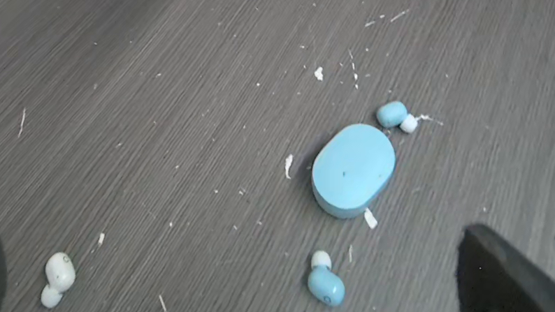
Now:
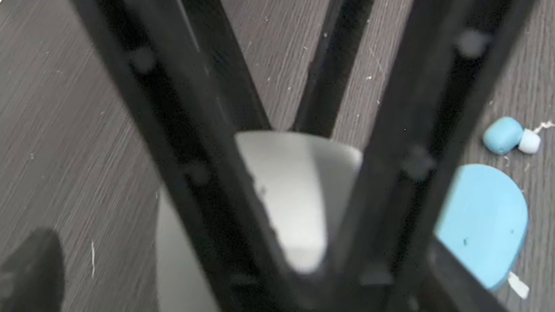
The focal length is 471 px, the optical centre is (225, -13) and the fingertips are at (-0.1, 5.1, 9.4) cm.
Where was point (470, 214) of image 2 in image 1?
[352, 154]
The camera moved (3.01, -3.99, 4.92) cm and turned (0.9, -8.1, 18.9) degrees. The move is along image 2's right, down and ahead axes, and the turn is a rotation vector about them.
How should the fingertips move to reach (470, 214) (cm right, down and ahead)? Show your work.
In image 1: (352, 154)
Lens distortion: small
Without the rotation = (352, 154) rotated by (-0.9, 8.1, -18.9) degrees = (479, 107)
Disparity in y = 107 − 214 = -107 px
Pixels from centre = 107 − (-13) = 120 px
Depth = (focal length × move down − pixels from centre × move ahead) ÷ disparity = (471 × (-3.99) − 120 × 4.92) ÷ (-107) = (-1879.29 − 590.4) ÷ (-107) = -2469.69 ÷ (-107) = 23.1 cm
Right of the camera ≈ 12.0 cm
Down from the camera ≈ 10.5 cm
Offset = (right, down, depth) − fingertips = (12.0, 10.5, 23.1) − (-0.1, 5.1, 9.4) = (12.1, 5.4, 13.7) cm
Between the fingers? no
